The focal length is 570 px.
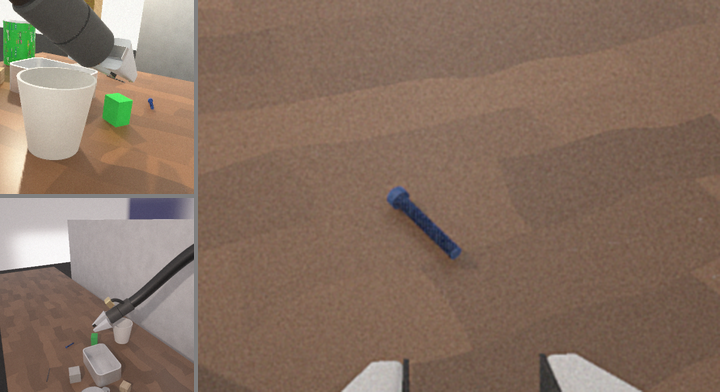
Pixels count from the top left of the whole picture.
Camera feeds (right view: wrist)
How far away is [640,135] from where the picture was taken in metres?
0.30

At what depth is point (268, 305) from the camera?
0.21 meters

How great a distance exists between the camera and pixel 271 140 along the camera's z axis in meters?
0.27

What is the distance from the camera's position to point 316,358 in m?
0.20

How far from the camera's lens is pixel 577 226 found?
25.0cm

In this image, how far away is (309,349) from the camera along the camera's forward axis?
200mm

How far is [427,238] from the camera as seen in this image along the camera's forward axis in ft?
0.78

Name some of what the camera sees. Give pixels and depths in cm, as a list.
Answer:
- bolt (423, 222): 23.5 cm

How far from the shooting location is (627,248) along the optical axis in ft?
0.80

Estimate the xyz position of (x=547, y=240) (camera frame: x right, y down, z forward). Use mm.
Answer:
(37, 19, 243)
